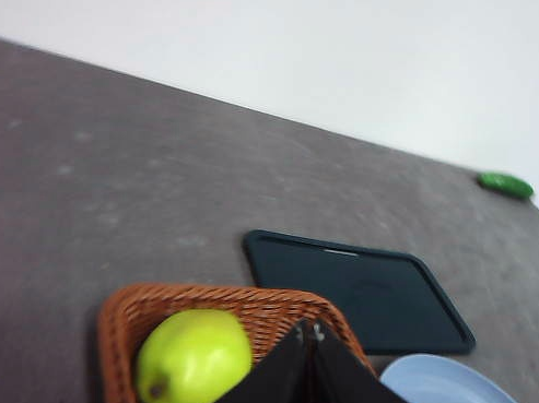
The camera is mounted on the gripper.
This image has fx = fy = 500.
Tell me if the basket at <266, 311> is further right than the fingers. no
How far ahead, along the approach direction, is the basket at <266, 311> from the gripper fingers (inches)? 9.5
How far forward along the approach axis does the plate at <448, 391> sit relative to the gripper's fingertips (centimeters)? 30.3
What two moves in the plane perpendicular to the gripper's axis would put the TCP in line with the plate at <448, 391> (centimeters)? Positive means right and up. [14.1, -25.2]
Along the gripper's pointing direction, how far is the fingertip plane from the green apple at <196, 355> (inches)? 5.5
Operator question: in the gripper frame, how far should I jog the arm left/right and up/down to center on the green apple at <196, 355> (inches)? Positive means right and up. [-2.7, -4.0]
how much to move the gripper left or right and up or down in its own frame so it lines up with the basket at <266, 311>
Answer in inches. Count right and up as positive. [-1.4, -5.0]
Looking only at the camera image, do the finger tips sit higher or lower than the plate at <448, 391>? higher
